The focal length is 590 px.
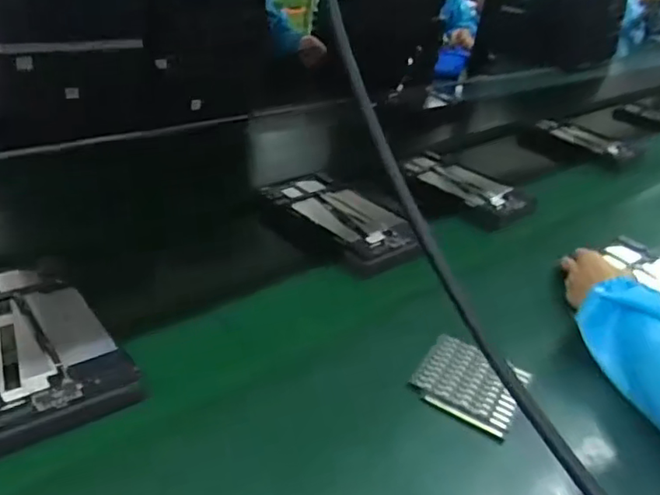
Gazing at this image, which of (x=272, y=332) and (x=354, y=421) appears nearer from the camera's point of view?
(x=354, y=421)

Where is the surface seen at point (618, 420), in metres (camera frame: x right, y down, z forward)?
(0.306, 0.184, 0.635)

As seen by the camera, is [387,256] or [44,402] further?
[387,256]

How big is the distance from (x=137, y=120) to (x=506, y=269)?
29.84 inches

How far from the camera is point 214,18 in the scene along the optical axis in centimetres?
113.7

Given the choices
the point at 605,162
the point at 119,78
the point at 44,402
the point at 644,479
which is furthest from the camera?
the point at 605,162

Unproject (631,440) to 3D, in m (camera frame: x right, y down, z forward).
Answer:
(0.305, 0.197, 0.607)

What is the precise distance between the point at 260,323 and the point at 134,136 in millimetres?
685

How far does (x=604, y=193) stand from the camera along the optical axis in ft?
4.597

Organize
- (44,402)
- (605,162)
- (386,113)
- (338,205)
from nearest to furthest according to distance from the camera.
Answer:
1. (44,402)
2. (338,205)
3. (605,162)
4. (386,113)

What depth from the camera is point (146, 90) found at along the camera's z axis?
3.723 ft

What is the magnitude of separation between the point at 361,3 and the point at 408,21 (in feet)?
0.595

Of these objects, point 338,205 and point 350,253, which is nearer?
point 350,253

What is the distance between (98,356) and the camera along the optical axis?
1.790ft

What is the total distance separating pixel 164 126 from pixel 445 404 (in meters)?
0.868

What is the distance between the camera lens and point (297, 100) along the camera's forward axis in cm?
172.7

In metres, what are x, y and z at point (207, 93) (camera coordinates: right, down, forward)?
(-0.257, -0.321, 1.214)

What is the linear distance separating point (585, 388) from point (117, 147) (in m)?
0.981

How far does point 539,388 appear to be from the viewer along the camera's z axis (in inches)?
28.10

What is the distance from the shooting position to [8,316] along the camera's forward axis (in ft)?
1.948

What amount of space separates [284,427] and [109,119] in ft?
2.699

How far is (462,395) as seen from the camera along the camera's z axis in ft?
2.003

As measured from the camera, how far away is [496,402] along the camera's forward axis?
1.985 feet
